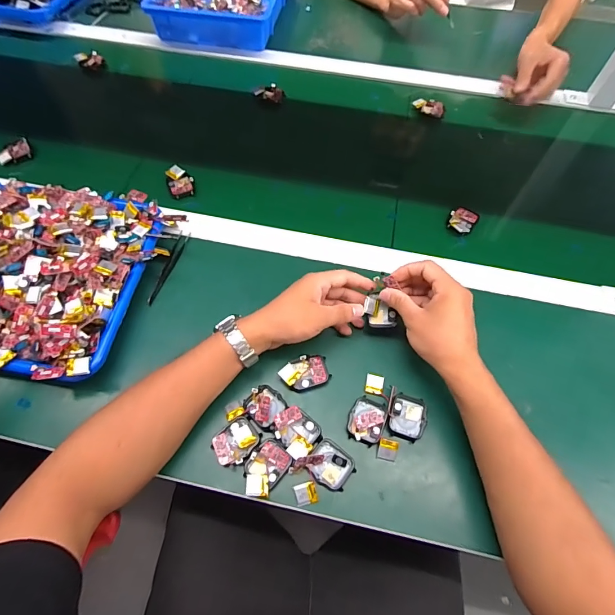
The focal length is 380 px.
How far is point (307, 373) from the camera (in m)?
0.425
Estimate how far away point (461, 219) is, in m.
0.544
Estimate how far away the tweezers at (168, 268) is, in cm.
50.5
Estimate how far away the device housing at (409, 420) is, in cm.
41.6
